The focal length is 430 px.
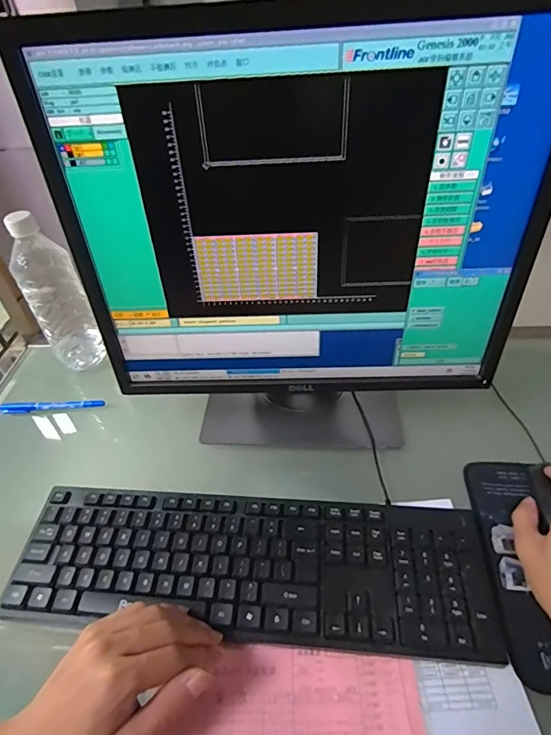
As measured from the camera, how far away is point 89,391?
64.7cm

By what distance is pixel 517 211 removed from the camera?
0.347 metres

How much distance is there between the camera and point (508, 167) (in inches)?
12.82

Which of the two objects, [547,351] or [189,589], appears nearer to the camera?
[189,589]

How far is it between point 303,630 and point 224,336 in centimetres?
27.1

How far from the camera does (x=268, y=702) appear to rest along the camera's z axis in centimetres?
34.0

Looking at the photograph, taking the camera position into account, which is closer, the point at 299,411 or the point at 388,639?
the point at 388,639

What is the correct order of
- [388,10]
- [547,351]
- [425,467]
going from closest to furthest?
[388,10], [425,467], [547,351]

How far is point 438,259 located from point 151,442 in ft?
1.908

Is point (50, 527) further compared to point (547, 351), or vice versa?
point (547, 351)

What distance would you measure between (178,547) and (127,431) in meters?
0.388

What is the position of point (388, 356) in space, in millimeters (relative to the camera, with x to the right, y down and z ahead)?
(117, -12, 444)

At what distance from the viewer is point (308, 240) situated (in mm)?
365

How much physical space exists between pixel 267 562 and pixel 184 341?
0.742ft

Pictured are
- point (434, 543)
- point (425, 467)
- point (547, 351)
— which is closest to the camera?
point (434, 543)

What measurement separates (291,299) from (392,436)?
9.01 inches

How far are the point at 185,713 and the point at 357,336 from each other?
1.147 ft

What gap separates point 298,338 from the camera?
0.432 metres

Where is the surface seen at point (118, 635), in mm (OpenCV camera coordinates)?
(-109, 186, 300)

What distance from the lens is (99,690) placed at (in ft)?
0.887

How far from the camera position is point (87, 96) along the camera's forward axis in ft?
0.985

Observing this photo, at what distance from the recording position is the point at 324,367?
455 mm

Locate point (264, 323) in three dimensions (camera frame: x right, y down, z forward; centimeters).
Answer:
(-1.1, -4.4, 42.1)
